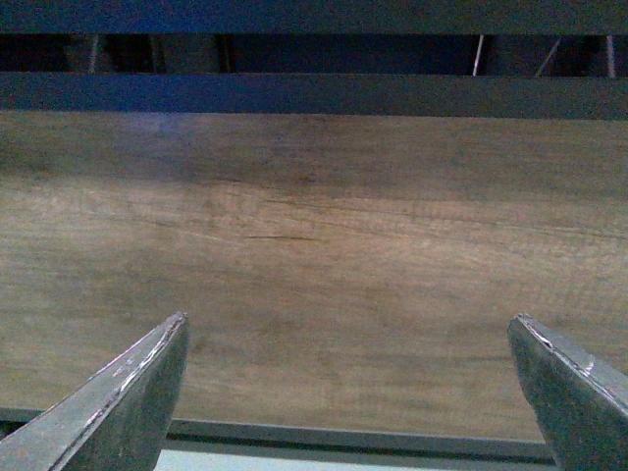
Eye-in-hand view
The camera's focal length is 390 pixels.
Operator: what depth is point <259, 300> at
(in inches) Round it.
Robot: Its depth is about 16 in.
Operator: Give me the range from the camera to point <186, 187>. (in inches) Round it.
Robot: It's about 13 in away.
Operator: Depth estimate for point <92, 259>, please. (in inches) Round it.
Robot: I'd say 15 in.
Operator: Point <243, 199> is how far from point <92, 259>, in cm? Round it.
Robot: Somewhere around 17 cm.
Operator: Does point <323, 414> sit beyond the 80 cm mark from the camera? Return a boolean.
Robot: false
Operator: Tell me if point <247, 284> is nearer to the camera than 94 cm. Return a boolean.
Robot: true
